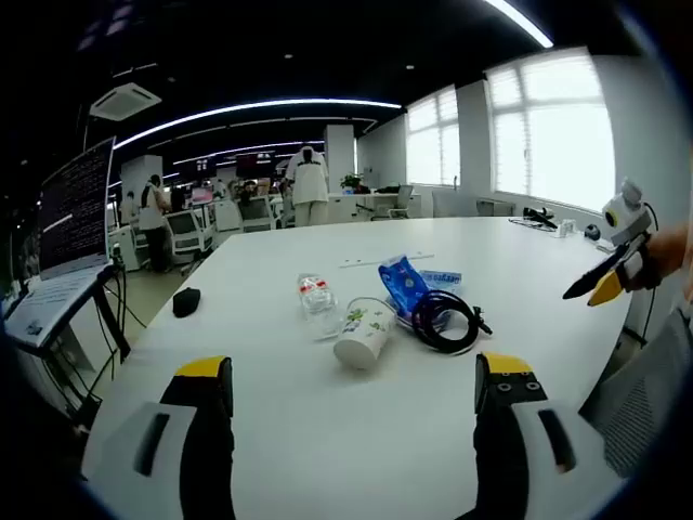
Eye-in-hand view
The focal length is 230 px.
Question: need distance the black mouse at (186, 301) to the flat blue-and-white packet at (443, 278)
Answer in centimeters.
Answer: 54.9

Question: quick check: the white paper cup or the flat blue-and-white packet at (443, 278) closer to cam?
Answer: white paper cup

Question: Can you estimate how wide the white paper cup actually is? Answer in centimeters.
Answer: 5.5

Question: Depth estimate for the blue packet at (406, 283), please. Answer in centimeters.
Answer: 38.6

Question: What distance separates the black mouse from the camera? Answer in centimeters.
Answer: 37.5

